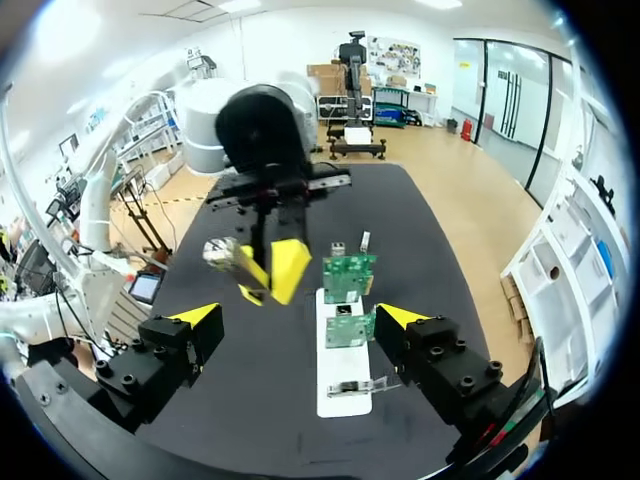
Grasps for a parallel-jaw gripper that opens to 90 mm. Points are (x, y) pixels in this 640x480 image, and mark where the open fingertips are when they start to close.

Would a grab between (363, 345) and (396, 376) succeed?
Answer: No

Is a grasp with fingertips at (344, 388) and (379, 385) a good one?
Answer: No

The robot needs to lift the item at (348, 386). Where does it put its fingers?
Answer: [[361, 371], [362, 403]]

